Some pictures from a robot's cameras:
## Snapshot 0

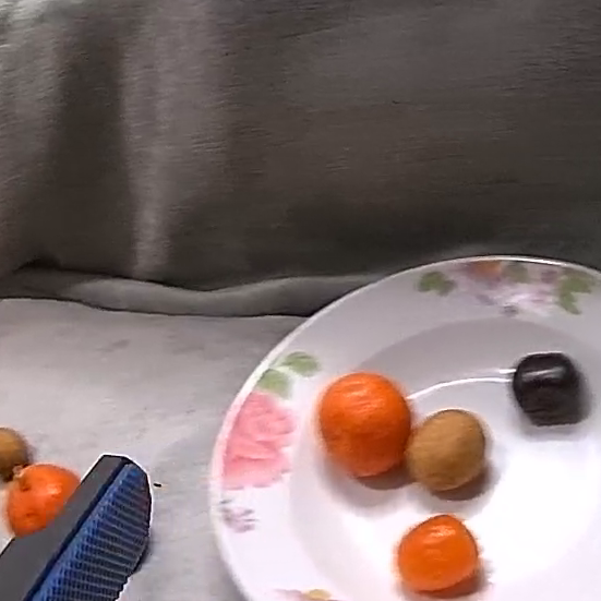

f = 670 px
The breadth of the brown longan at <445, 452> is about 3cm.
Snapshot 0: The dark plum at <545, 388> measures 3cm across.
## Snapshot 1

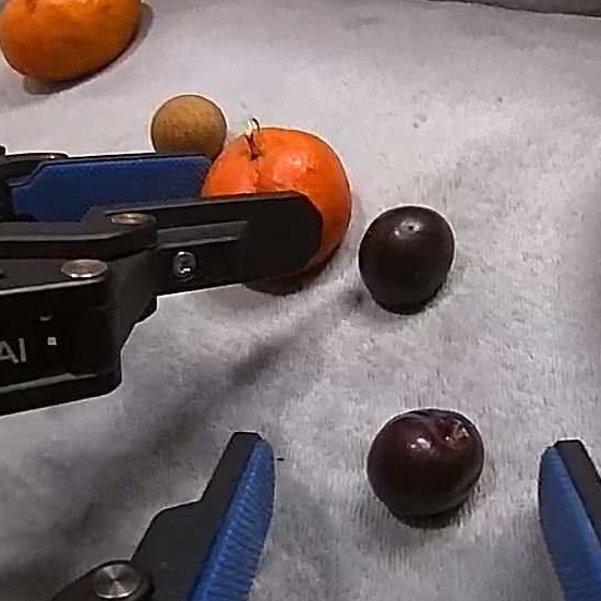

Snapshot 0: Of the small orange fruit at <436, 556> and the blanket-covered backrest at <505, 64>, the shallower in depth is the small orange fruit.
